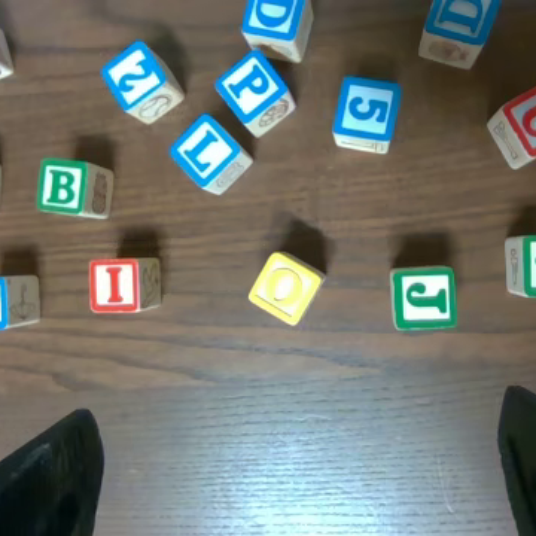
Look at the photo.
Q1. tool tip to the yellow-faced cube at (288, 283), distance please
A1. 0.160 meters.

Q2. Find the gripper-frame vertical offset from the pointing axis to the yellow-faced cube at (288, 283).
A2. 0.043 meters down.

